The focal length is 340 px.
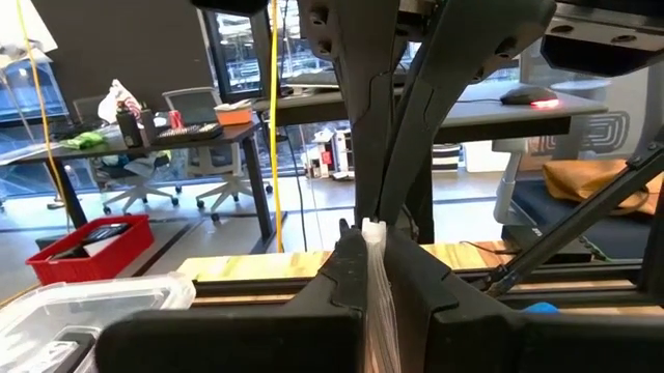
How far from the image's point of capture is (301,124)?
0.843 m

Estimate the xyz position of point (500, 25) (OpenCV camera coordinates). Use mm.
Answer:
(44, -44, 88)

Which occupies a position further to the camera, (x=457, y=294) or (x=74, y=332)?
(x=74, y=332)

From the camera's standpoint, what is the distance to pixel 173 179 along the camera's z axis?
3163 mm

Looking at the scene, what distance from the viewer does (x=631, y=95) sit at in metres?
1.223

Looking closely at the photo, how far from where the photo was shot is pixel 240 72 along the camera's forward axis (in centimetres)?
309.4

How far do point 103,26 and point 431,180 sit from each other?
11.104 feet

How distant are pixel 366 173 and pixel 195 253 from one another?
7.878 feet

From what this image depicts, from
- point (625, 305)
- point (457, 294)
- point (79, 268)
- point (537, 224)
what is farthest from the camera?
point (79, 268)

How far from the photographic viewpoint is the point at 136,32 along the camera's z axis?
114.28 inches

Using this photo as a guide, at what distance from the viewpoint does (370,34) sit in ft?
0.309

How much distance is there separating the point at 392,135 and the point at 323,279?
0.053 meters

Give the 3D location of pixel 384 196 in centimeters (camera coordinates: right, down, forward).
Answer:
(1.6, 0.2, 10.7)

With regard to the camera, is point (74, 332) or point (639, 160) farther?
point (639, 160)

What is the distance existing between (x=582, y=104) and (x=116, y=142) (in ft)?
7.163

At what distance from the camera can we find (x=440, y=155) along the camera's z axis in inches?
127.39

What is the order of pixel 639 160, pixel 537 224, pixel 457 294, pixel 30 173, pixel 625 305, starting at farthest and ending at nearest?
pixel 30 173
pixel 537 224
pixel 625 305
pixel 639 160
pixel 457 294

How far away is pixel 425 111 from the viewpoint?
0.101m

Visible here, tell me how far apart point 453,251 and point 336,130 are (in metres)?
2.850

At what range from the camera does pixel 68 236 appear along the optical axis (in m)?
2.166

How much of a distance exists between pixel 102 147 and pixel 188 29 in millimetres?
1476

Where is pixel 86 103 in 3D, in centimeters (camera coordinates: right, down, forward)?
(-224.1, -78.4, 299.3)

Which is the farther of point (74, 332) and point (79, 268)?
point (79, 268)
